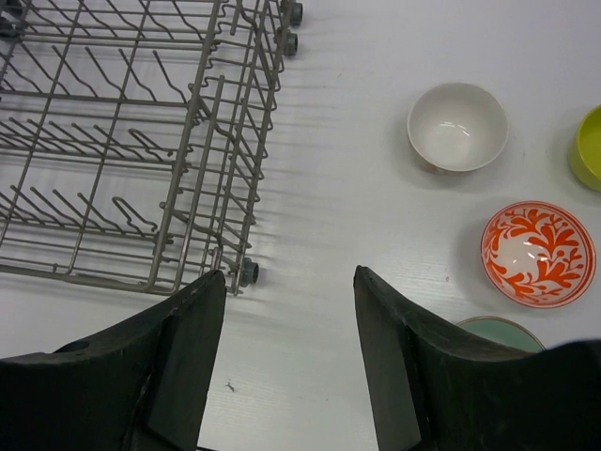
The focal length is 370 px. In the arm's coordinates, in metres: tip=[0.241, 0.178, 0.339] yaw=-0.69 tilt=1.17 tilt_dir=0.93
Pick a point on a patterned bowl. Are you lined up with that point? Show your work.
Patterned bowl: pixel (539, 258)
Going straight down, the gripper lands at: (330, 320)
Error right in the picture ≈ 0.242 m
Error up in the picture ≈ 0.064 m
Picture right, in the arm's axes = (cos(yaw), sin(yaw)) = (cos(-0.69), sin(-0.69)) = (0.771, -0.637)
Picture up, in the arm's axes = (-sin(yaw), cos(yaw)) = (0.637, 0.771)
Move = error right * picture right + error up * picture up = 0.242 * (0.771, -0.637) + 0.064 * (0.637, 0.771) = (0.227, -0.105) m
Target = tip + move = (0.241, 0.178) + (0.227, -0.105) = (0.468, 0.073) m
Length of the move = sqrt(0.227^2 + (-0.105)^2) = 0.250 m
Lined up (within 0.02 m)? 0.250 >= 0.02, so no
